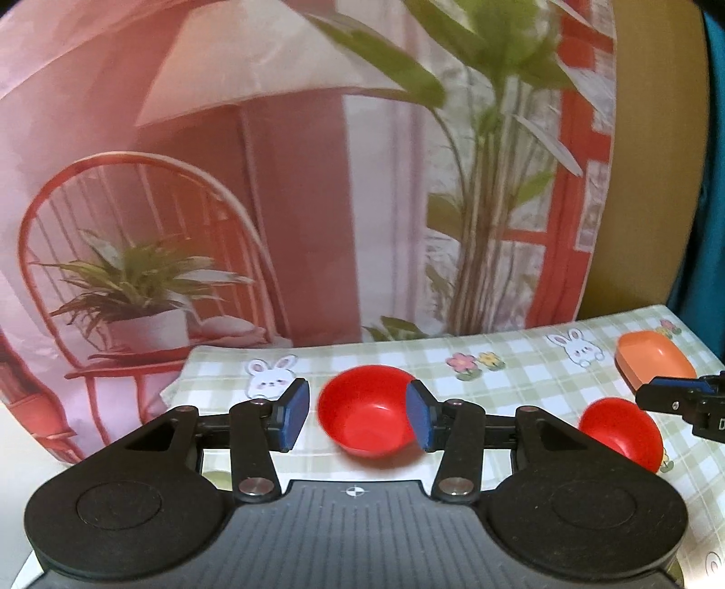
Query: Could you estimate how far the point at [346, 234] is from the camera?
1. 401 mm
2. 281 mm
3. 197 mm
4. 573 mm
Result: 1
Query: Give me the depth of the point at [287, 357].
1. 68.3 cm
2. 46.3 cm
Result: 2
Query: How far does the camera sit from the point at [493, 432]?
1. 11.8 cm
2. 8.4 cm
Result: 2
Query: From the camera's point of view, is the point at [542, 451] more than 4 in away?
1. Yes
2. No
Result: 2
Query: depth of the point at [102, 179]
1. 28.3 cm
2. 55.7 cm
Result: 1
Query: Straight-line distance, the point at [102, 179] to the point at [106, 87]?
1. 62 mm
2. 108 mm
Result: 2
